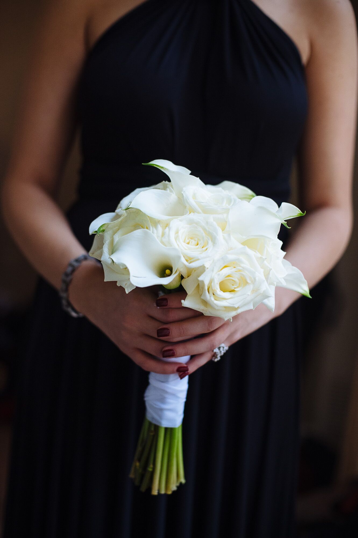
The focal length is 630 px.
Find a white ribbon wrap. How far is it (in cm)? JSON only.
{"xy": [166, 396], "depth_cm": 71.4}
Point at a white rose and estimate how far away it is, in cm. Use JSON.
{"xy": [228, 285], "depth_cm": 59.1}
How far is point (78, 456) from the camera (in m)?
0.854
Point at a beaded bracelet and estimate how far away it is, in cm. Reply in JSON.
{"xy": [67, 283], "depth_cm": 79.7}
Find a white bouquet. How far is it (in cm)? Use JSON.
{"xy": [199, 264], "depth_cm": 58.2}
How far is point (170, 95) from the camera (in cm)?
83.5
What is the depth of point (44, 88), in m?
0.870
